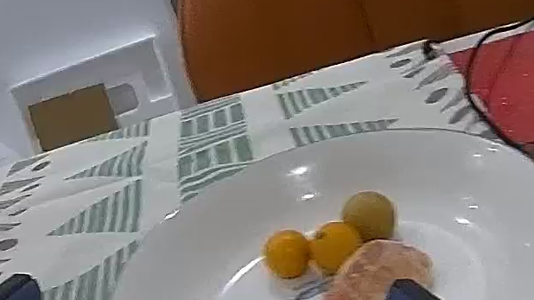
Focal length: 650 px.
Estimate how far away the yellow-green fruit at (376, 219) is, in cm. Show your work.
Actual size ≈ 2.8 cm
Edges: (352, 196), (393, 235)
Apparent size = sqrt((393 - 352)^2 + (235 - 196)^2) = 57 px
Depth = focal length * actual size / apparent size = 650 * 2.8 / 57 = 31.9 cm
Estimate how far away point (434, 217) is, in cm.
30.2
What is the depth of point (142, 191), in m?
0.459
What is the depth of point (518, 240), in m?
0.247
